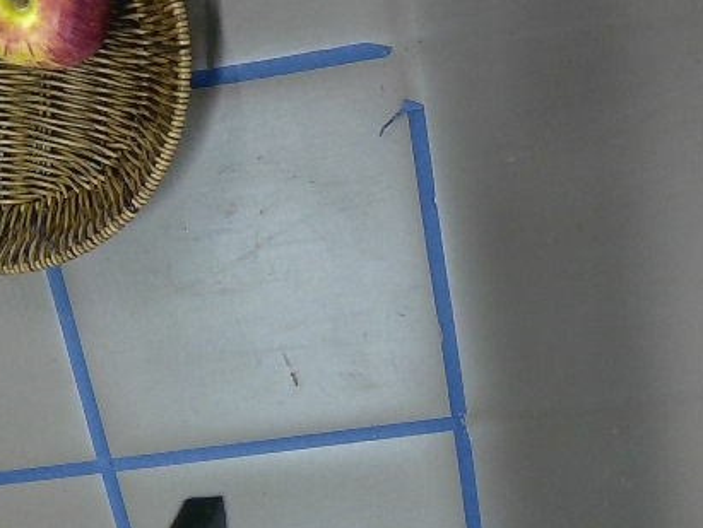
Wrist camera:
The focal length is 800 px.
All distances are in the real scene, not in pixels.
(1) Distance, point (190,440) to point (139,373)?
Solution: 5.7 cm
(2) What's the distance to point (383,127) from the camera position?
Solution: 46.9 cm
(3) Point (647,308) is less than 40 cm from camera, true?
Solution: no
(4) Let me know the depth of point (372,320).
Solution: 50.4 cm
